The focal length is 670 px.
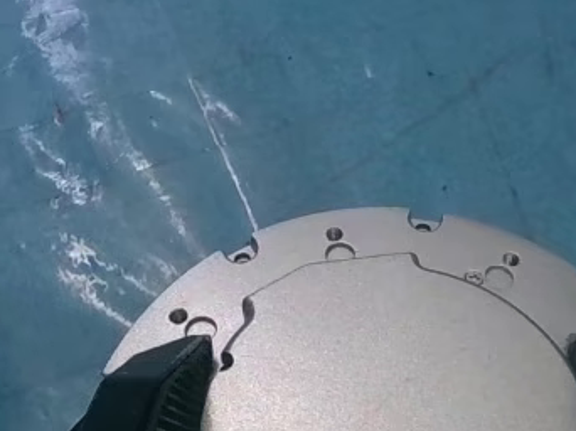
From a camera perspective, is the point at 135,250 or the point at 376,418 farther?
the point at 135,250

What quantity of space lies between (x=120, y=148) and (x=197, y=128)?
0.065 feet

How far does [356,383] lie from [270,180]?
79 millimetres

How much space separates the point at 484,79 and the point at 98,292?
0.112 meters

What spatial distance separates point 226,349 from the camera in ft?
0.329

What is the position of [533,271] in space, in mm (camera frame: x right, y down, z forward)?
(42, 10, 112)

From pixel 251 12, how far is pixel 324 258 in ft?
0.334

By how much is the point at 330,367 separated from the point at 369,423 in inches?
0.41

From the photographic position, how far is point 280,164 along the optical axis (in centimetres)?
16.7

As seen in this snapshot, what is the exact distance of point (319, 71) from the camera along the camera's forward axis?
0.591ft

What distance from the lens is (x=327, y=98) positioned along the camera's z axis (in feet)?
0.578

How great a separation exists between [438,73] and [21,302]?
11.8 centimetres

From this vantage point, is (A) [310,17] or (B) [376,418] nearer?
(B) [376,418]

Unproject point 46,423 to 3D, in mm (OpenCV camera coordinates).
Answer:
(-48, 41, 131)

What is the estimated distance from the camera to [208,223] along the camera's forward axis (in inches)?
6.26

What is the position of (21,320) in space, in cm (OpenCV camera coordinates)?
(-5.7, 2.3, 14.2)

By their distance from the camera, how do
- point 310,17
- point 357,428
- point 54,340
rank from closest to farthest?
point 357,428, point 54,340, point 310,17

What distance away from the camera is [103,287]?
5.78 inches

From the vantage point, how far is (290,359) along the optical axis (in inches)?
3.86

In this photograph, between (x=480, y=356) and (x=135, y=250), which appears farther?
(x=135, y=250)

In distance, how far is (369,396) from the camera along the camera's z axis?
0.093m

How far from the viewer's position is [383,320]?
101 mm

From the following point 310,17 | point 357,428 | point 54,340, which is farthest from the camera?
point 310,17
